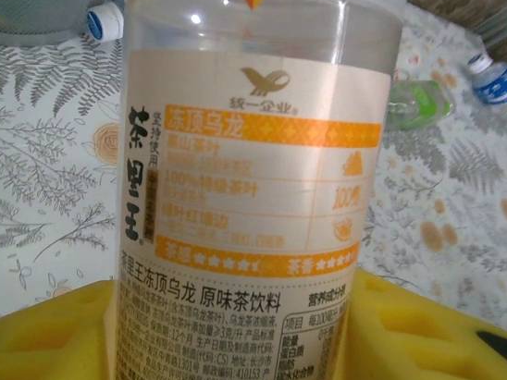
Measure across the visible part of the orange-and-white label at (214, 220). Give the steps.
Real span ≈ 4.8 cm
Endpoints: (121, 215), (362, 228)
Apparent span = √((362 − 121)² + (228 − 215)²) = 241 px
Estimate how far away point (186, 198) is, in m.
0.063
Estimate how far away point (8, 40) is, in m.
0.302
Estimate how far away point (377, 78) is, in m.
0.066
